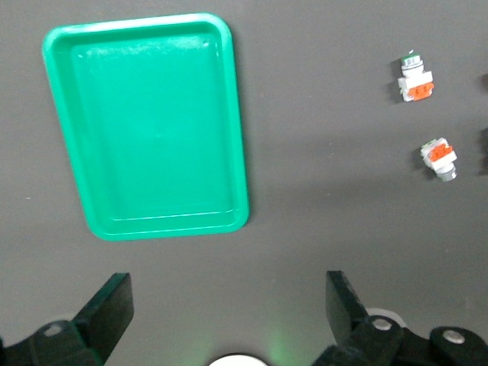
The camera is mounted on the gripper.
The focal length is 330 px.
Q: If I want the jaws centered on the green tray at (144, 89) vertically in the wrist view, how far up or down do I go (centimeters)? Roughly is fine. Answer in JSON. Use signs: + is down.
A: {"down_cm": -15}
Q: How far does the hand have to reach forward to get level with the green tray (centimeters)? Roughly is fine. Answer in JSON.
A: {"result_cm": 35}
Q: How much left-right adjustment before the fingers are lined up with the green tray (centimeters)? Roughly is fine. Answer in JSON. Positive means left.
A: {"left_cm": 15}
